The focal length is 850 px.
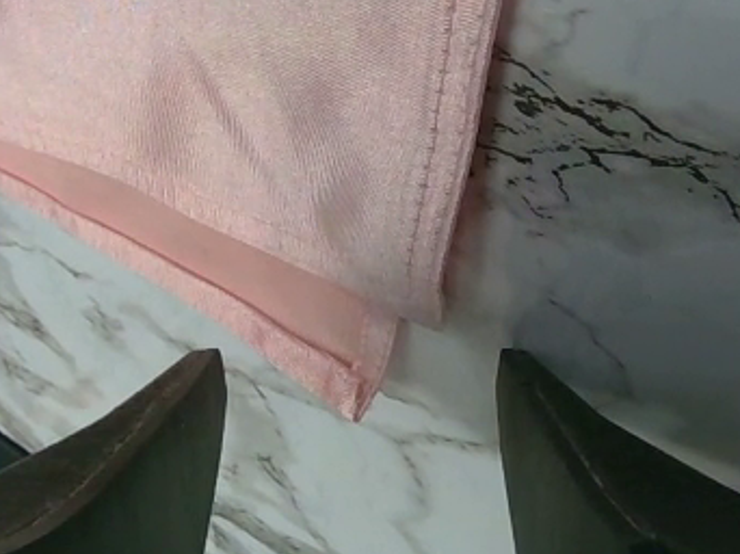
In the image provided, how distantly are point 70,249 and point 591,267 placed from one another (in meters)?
0.14

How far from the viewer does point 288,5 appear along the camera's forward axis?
0.13 meters

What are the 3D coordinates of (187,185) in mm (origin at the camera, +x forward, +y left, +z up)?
(168, 36, 18)

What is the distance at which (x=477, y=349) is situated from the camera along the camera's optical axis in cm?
15.3

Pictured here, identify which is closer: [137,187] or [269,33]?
[269,33]

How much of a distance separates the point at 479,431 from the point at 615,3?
95 mm

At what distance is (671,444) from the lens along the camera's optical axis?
0.14m

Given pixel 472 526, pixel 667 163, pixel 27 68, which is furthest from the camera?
pixel 472 526

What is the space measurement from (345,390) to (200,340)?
49 millimetres

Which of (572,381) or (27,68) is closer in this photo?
(572,381)

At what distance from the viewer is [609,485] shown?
86mm

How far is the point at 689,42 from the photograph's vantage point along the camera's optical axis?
0.10 metres

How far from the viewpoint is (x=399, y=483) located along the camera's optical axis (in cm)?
20.0

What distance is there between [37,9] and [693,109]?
11.8 centimetres

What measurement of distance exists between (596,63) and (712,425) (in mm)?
63

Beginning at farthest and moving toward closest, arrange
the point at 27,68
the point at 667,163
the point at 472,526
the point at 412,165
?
1. the point at 472,526
2. the point at 27,68
3. the point at 412,165
4. the point at 667,163

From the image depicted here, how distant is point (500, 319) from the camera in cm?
14.5

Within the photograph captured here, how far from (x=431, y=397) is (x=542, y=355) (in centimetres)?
3.3

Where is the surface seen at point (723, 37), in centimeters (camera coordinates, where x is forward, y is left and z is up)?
(9.4, -4.0, 2.7)

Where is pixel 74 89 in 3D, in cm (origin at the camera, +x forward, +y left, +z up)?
(16.7, 5.8, 3.7)

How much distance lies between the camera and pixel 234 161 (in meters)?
0.15

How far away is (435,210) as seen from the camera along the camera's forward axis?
135 millimetres

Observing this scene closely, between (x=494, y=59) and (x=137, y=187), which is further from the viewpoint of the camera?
(x=137, y=187)
